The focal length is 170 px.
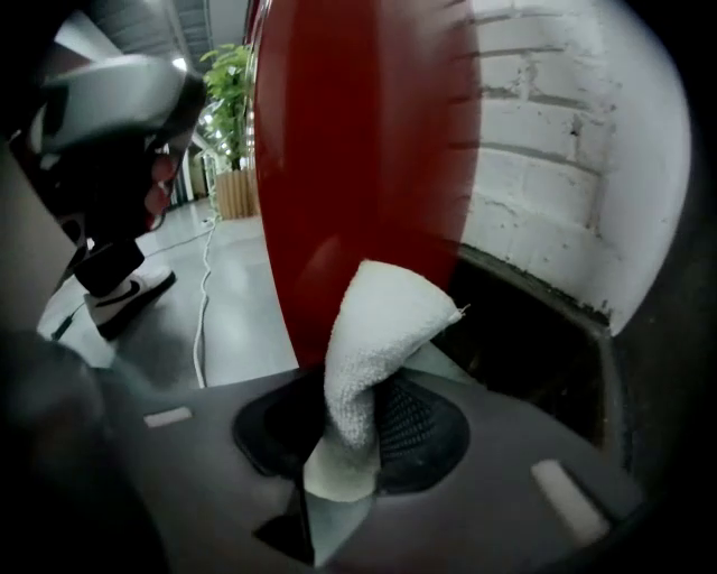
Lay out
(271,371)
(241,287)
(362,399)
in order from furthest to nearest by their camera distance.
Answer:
(241,287)
(271,371)
(362,399)

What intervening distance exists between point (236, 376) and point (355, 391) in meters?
0.219

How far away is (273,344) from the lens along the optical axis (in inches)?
9.74

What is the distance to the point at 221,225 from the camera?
3.301ft

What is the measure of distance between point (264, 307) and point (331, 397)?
298mm

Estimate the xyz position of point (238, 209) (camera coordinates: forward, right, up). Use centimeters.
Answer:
(116.0, -98.5, 60.1)

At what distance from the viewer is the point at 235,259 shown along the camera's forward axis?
1.721ft

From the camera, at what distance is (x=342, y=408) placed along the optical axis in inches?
3.11

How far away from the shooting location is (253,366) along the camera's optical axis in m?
0.211

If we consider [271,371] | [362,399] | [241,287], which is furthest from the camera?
[241,287]

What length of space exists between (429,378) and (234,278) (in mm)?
519

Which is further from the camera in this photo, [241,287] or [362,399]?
[241,287]

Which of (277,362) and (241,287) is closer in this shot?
(277,362)

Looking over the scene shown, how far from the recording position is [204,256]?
0.558 metres

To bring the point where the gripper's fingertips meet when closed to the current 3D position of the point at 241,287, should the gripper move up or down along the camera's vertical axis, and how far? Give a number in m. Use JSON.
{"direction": "up", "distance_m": 0.039}

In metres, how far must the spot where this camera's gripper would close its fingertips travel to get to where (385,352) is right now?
0.037

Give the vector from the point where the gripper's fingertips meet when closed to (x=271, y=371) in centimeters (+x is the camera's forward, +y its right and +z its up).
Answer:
(10.1, -11.4, -7.4)

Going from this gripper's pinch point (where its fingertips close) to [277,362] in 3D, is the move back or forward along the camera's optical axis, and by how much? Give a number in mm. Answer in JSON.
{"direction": "forward", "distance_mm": 114}

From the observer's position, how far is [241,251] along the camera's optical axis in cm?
58.4

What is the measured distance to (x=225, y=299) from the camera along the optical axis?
1.102 ft

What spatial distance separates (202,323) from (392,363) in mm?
380

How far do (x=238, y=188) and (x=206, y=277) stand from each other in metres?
1.101

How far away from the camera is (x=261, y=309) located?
0.316 metres

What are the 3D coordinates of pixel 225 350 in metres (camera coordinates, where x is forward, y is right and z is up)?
(0.226, -0.217, -0.113)

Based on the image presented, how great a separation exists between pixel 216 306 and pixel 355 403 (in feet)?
1.292

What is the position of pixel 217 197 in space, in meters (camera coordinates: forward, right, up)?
(1.058, -1.137, 0.685)

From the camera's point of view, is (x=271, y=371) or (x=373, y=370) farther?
(x=271, y=371)
